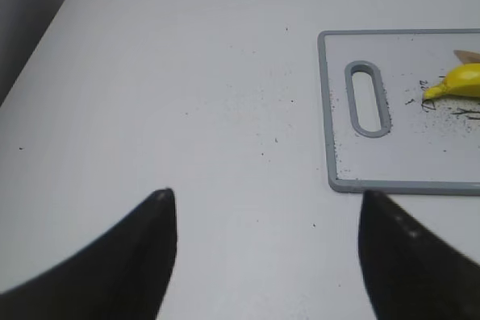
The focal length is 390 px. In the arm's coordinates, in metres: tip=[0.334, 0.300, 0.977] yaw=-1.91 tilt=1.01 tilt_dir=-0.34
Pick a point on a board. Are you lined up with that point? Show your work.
Board: at (402, 184)
Going straight down, the gripper lands: below the picture
Gap right in the picture ≈ 0.127 m
Gap up in the picture ≈ 0.124 m
Picture right, in the arm's axes = (cos(yaw), sin(yaw)) = (cos(-1.91), sin(-1.91)) = (-0.333, -0.943)
Picture up, in the arm's axes = (-sin(yaw), cos(yaw)) = (0.943, -0.333)
Move = gap right × picture right + gap up × picture up = 0.127 × (-0.333, -0.943) + 0.124 × (0.943, -0.333) = (0.075, -0.161) m
New position = tip + move = (0.334, 0.300) + (0.075, -0.161) = (0.409, 0.139) m
Length of the move = √(0.075² + (-0.161)²) = 0.178 m
Lined up (within 0.02 m)? 0.178 ≥ 0.02, so no
